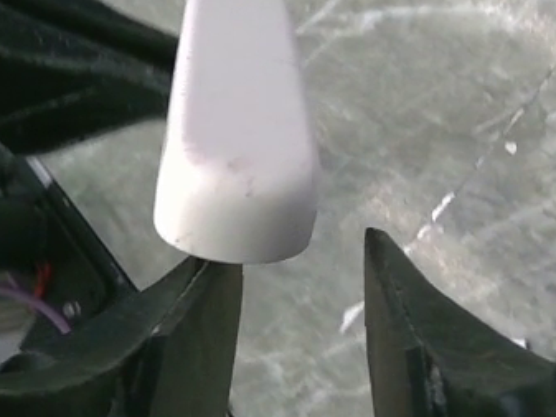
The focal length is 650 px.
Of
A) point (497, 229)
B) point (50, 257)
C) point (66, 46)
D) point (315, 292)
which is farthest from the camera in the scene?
point (50, 257)

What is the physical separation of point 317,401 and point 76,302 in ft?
0.719

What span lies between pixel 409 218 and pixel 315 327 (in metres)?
0.094

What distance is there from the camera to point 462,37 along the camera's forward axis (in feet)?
1.193

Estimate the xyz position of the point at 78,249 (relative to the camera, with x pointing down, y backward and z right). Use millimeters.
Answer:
(32, -527, -157)

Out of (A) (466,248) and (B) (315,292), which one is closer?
(A) (466,248)

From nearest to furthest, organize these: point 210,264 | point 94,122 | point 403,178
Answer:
point 210,264 → point 94,122 → point 403,178

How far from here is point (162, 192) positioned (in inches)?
5.18

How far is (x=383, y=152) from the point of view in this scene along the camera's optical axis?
15.42 inches

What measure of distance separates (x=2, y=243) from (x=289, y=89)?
416 mm

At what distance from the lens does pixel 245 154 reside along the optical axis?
134 mm

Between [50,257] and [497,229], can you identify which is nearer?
[497,229]

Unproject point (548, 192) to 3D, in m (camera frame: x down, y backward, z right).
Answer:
(-0.009, -0.338, 0.145)

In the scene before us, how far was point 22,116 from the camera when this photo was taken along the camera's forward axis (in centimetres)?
23.6

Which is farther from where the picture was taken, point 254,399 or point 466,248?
point 254,399

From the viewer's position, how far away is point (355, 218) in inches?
15.81

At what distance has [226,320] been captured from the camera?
14.4cm

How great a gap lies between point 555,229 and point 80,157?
0.376 meters

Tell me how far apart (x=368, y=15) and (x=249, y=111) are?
0.280 meters

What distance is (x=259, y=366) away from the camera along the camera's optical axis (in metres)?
0.441

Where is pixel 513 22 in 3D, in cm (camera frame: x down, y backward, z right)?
(-10.4, -34.8, 13.2)

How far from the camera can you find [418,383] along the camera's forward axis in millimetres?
76

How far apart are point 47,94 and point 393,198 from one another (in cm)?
22.0
